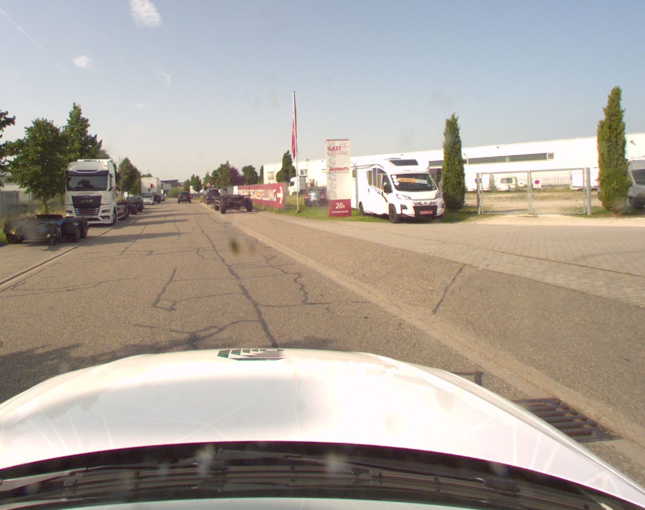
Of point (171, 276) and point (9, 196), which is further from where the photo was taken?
point (9, 196)

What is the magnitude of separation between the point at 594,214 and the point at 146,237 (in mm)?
18901

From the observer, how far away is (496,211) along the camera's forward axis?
23514 millimetres

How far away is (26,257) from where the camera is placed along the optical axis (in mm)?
10259

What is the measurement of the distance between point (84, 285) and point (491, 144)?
8160cm

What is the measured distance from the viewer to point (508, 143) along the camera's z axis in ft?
253

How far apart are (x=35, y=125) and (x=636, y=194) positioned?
95.9ft

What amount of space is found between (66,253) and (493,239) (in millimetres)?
11978

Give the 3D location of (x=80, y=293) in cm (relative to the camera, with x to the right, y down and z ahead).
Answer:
(-406, 67, 626)

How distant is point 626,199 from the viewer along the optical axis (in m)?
19.0

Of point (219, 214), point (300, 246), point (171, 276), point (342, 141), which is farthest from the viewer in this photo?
point (219, 214)

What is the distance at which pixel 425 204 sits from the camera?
55.6ft

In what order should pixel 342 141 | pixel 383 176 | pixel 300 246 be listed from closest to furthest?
pixel 300 246
pixel 383 176
pixel 342 141

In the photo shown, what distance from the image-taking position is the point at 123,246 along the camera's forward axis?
41.4 ft

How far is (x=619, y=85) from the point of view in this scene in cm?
1849

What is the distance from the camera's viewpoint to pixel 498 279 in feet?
23.2

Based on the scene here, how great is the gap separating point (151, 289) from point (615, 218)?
18.0m

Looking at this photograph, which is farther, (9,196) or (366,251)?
(9,196)

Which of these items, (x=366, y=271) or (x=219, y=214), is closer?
(x=366, y=271)

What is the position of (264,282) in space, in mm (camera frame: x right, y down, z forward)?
(-1094, 486, 7335)

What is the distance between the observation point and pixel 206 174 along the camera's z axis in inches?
2291

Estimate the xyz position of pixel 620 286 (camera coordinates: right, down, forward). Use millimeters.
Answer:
(3961, 349, 6539)

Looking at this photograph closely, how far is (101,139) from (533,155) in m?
72.3
